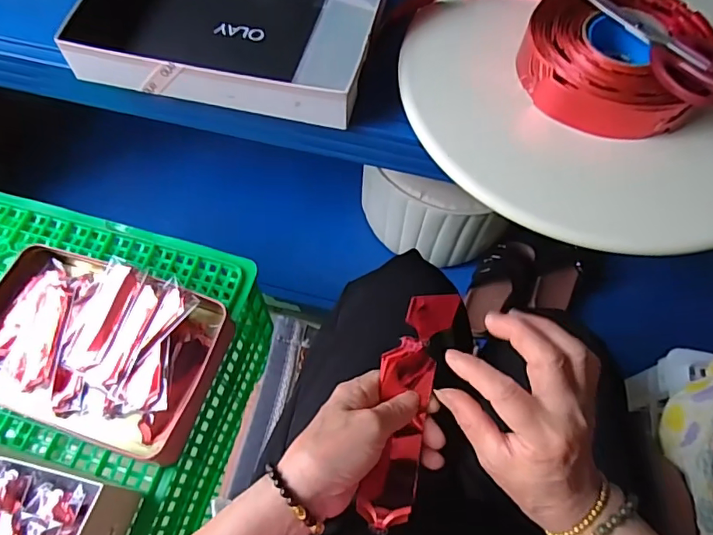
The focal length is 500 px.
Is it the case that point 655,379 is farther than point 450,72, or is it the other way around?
point 655,379

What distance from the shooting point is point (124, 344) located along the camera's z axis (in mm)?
598

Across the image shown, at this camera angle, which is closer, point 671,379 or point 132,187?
point 671,379

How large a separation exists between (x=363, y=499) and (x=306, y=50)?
45.6 cm

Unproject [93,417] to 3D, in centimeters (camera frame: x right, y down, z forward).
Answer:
(-32.1, 18.3, 59.7)

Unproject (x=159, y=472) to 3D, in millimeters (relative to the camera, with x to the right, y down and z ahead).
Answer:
(-234, 244, 584)

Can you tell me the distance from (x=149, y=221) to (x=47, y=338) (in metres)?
0.621

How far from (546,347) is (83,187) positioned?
1149mm

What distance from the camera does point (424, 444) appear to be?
1.182ft

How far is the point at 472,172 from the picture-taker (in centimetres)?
48.3

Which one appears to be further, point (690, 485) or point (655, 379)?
point (655, 379)

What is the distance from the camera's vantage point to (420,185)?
854 millimetres

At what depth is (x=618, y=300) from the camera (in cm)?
99.4

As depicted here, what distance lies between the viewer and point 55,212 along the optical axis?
755 millimetres

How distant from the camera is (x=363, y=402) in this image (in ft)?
1.140

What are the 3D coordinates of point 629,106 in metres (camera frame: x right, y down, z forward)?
(0.243, -0.143, 0.467)

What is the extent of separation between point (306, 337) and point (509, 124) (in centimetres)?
31.8

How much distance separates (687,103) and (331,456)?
17.02 inches

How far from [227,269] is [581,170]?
467 millimetres

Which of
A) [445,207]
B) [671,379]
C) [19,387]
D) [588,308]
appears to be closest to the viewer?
[19,387]

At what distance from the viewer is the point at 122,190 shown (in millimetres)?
1187

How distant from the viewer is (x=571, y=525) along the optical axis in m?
0.305

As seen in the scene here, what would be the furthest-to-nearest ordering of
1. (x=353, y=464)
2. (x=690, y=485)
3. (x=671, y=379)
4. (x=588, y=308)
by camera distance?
1. (x=588, y=308)
2. (x=671, y=379)
3. (x=690, y=485)
4. (x=353, y=464)
